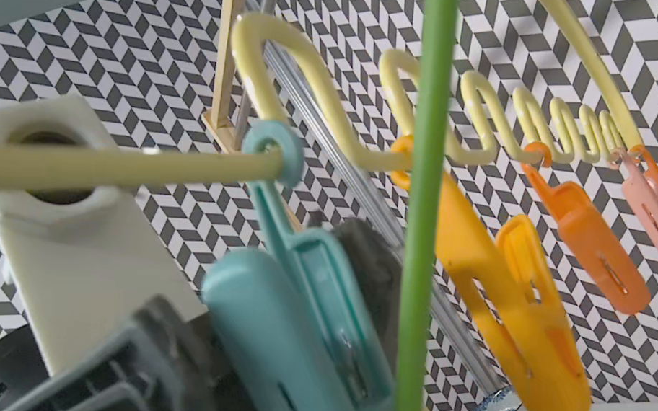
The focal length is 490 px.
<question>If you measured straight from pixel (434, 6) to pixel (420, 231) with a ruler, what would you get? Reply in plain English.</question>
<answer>Looks like 2.8 cm.</answer>
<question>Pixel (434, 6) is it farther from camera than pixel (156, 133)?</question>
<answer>No</answer>
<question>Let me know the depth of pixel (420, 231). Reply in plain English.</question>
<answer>The depth is 6.9 cm.</answer>
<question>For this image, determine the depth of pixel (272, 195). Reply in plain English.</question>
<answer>8.7 cm from the camera.</answer>
